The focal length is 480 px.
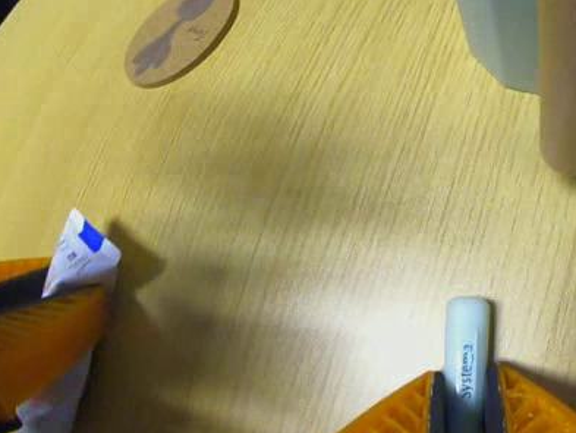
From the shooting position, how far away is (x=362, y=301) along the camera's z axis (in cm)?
16.3

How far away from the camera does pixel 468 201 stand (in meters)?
0.155

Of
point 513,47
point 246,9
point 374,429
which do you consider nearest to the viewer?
point 374,429

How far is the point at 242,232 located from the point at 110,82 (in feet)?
0.556

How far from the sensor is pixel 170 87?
0.251 meters

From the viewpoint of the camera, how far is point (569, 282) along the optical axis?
130 mm

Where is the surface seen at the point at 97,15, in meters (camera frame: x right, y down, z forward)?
(-0.177, -0.176, 0.340)

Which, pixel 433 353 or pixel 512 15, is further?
pixel 433 353

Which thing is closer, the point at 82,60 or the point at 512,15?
the point at 512,15

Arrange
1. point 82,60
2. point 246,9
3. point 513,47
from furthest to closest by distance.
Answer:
point 82,60, point 246,9, point 513,47

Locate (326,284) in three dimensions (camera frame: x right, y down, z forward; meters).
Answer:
(0.013, 0.028, 0.172)

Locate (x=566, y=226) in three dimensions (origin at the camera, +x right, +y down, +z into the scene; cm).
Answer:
(9.1, 0.5, 13.6)

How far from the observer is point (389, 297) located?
0.521ft

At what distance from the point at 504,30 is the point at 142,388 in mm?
222

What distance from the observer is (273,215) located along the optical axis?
192 mm

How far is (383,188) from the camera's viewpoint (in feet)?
0.565

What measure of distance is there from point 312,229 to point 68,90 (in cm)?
24.6

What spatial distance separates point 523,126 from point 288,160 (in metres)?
0.097

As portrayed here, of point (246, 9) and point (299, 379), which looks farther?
point (246, 9)

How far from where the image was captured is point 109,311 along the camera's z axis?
21.8 cm

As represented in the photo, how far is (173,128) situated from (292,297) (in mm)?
120

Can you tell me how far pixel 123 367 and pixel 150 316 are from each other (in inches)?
1.38

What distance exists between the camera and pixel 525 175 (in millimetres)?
148
